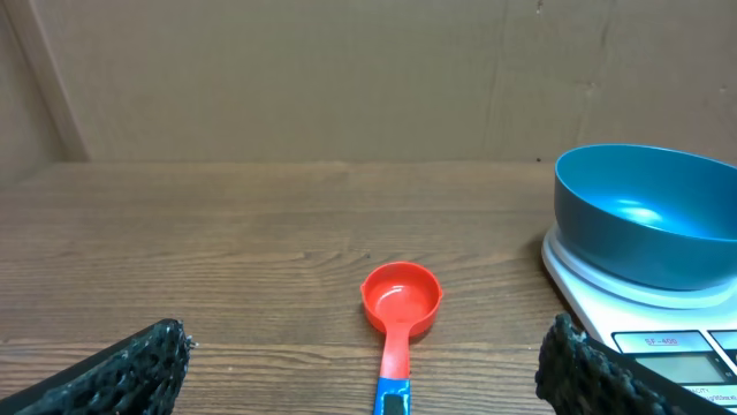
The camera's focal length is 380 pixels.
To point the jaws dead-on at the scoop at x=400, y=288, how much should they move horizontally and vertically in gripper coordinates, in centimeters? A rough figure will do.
right 3 centimeters; down 14 centimeters
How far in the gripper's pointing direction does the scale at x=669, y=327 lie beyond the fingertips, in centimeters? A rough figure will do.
roughly 14 centimeters
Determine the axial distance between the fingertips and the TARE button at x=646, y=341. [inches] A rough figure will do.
roughly 5 inches
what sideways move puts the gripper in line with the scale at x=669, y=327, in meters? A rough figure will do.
right 0.23 meters
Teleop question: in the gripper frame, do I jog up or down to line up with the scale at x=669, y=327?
down
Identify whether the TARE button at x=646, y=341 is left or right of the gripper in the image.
right
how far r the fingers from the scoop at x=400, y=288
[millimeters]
roughly 241 millimeters
